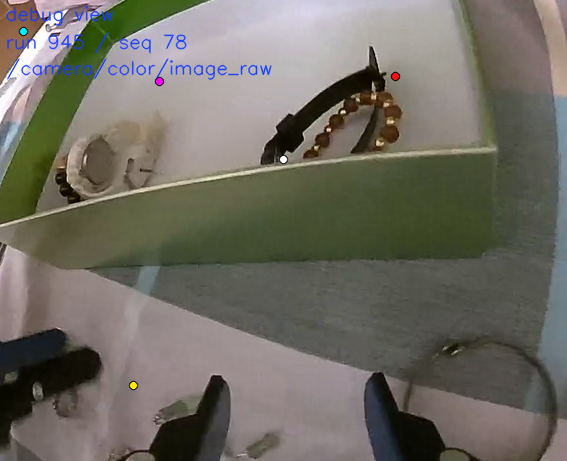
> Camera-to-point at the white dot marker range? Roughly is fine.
From where the picture was taken, the point at the white dot marker is about 209 millimetres away.
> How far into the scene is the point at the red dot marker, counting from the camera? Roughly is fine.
The point at the red dot marker has a depth from the camera of 206 millimetres.
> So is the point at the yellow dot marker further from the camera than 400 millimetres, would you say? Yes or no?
No.
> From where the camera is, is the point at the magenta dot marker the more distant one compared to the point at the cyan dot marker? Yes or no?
No.
